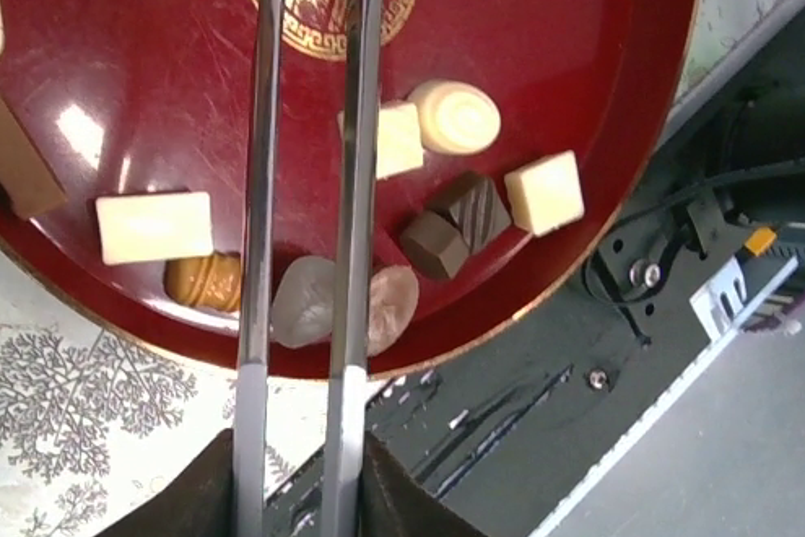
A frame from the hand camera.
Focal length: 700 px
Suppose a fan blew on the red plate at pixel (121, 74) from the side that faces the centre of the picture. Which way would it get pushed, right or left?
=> Left.
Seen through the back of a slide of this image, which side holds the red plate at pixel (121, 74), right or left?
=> Right.
